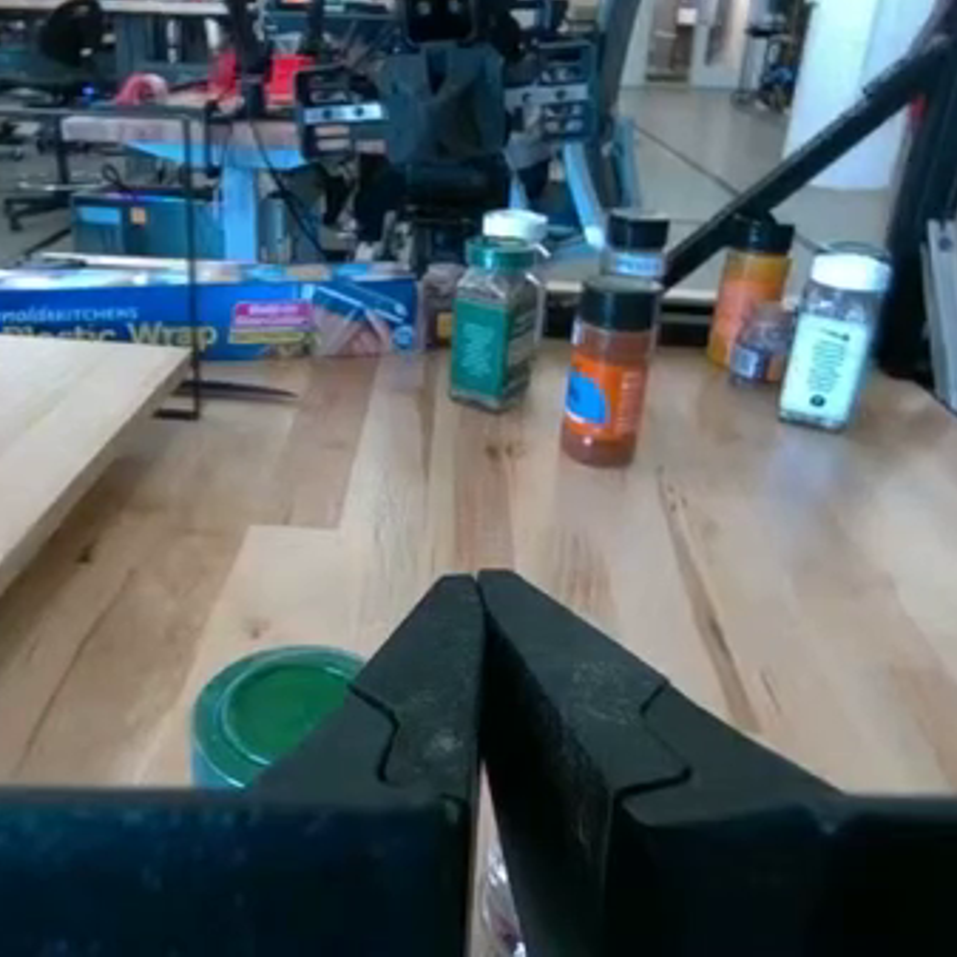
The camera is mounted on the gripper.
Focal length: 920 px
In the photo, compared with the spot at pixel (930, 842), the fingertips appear higher.
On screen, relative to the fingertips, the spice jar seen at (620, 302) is higher.
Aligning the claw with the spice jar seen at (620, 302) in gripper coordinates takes 4.4 inches right and 1.5 inches down.
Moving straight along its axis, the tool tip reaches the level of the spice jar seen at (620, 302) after 15.8 inches.
